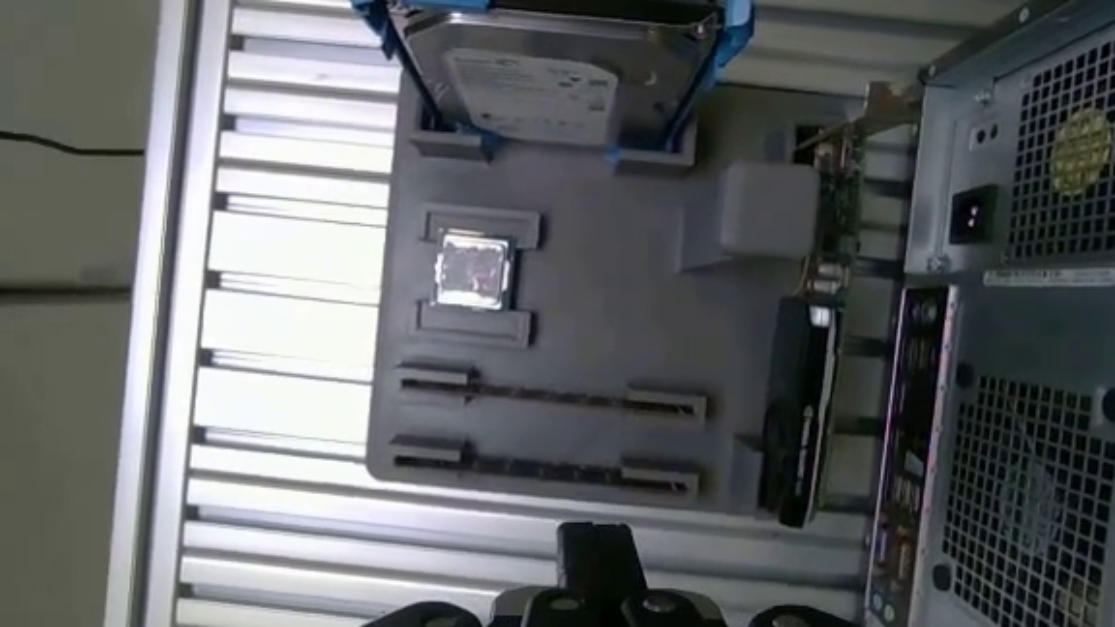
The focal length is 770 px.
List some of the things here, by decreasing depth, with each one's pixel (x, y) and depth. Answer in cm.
- gray plastic tray: [614, 372], 37.0 cm
- silver CPU processor: [473, 271], 35.9 cm

